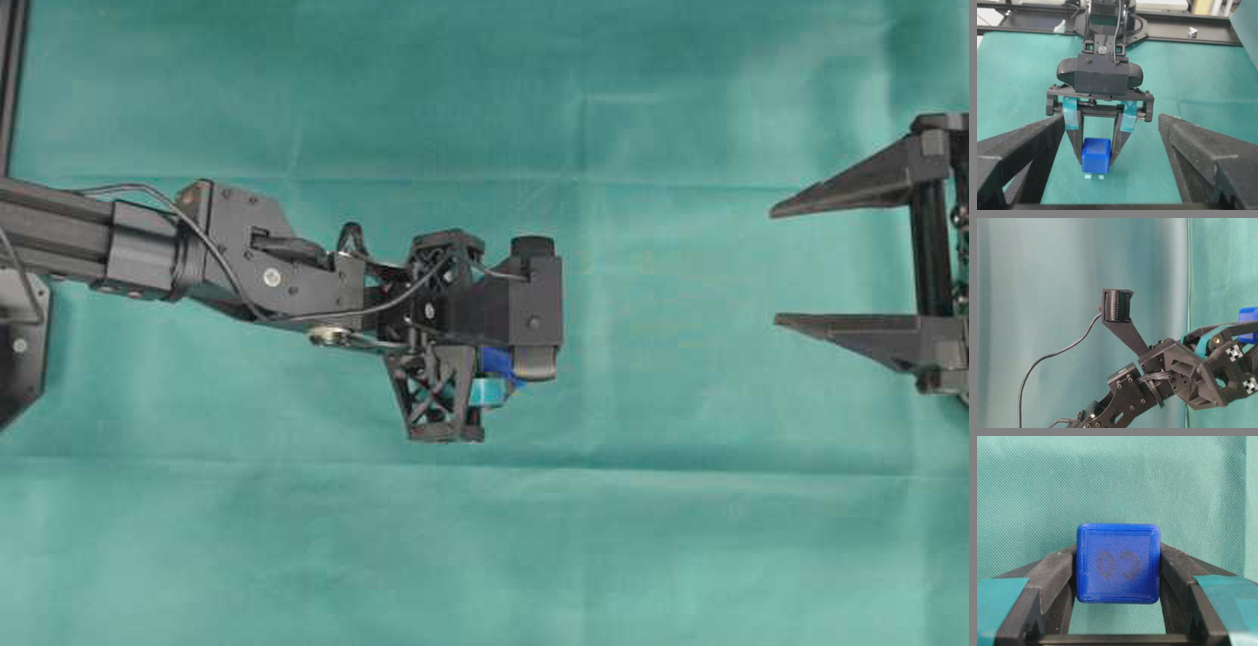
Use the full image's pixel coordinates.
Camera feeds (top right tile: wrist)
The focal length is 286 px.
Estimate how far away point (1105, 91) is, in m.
0.276
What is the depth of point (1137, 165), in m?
0.455
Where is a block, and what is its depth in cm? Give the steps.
Position in the image: (1096, 155)
Edge pixels: (1095, 173), (1097, 138)
Apparent span = √((1097 - 1095)² + (173 - 138)²) = 35 px
Real span ≈ 4.7 cm
Distance = focal length · real span / apparent span = 286 · 4.7 / 35 = 38.4 cm
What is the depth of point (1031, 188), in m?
0.119
